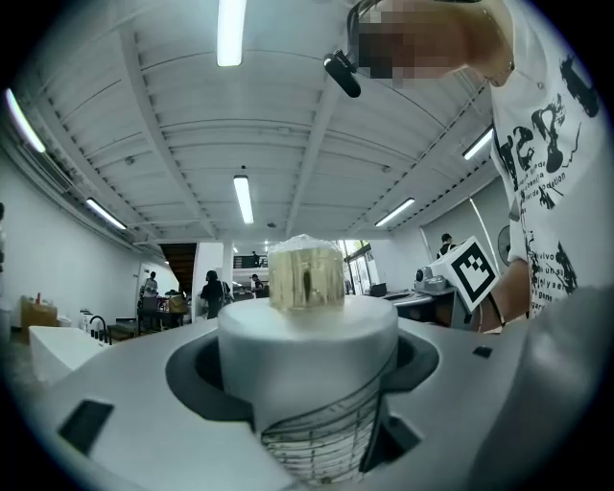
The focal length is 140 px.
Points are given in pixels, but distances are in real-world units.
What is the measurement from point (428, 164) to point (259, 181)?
10.530ft

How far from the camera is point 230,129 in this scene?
140.6 centimetres

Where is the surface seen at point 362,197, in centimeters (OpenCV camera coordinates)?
(128.1, -108.5, 312.1)

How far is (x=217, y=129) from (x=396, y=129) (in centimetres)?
243.0

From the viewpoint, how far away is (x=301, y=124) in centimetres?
150.5

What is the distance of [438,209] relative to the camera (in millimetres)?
3556

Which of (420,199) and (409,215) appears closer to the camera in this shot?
(420,199)

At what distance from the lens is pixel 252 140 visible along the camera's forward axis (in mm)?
1617

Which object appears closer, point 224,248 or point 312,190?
point 312,190

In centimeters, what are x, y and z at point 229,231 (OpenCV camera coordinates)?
(-217.4, -35.8, 382.4)

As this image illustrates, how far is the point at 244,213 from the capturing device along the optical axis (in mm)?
2568

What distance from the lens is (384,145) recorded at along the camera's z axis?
6.018 ft

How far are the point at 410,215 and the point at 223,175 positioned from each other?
17.664 feet

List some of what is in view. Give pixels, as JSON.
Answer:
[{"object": "bottle", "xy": [306, 278]}]

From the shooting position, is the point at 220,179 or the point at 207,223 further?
the point at 207,223

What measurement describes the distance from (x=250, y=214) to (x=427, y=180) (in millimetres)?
3968

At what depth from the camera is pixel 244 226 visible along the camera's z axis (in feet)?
12.383

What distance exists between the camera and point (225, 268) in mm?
3506
